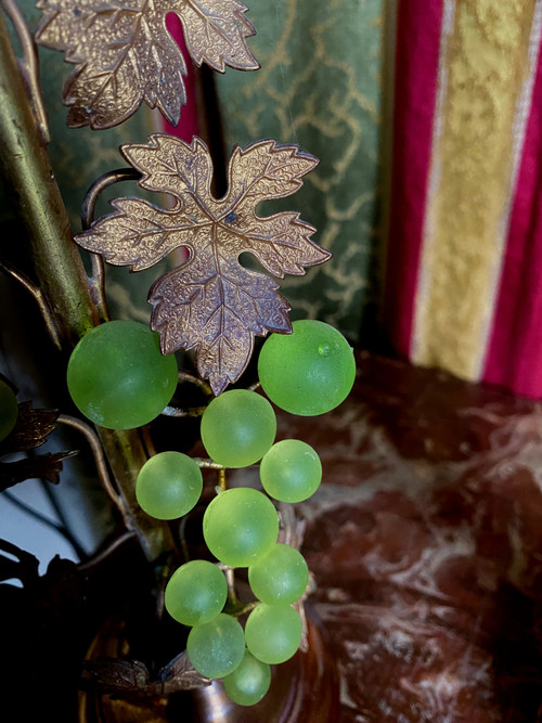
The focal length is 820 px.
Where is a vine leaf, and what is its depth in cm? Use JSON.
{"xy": [213, 246], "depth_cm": 19.1}
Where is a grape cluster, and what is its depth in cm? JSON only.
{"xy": [240, 508], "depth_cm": 20.0}
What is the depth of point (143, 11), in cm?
17.6
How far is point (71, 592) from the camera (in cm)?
21.8
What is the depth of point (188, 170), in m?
0.186
